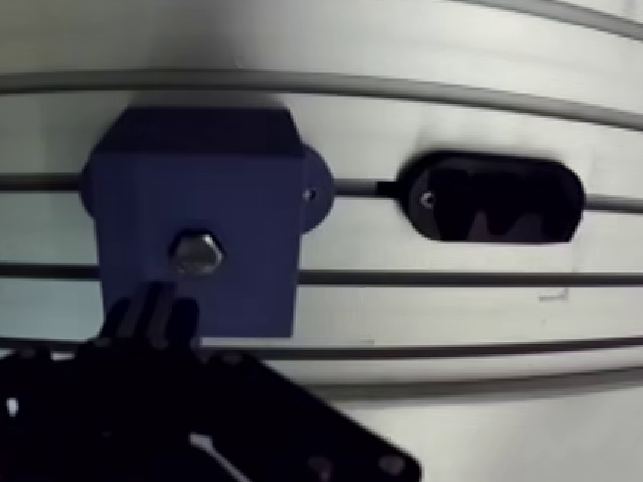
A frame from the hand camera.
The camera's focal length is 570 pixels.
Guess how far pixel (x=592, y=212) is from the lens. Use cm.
around 29.9 cm
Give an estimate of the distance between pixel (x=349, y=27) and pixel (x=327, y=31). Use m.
around 0.010 m
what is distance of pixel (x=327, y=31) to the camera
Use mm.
around 238 mm
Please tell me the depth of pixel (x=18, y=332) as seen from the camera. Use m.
around 0.283 m
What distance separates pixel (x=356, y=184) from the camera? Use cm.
around 28.0 cm
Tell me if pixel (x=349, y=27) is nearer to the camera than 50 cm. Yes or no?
yes
